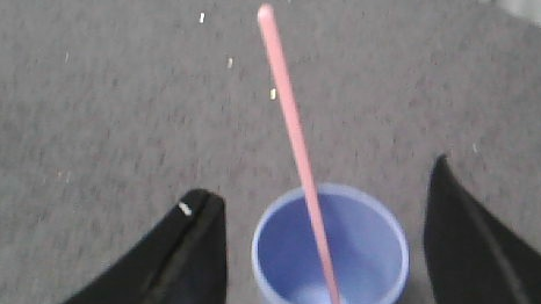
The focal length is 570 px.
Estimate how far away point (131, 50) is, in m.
0.53
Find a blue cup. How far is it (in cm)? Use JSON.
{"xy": [367, 240], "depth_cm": 31.8}
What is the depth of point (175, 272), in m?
0.08
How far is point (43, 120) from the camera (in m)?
0.47
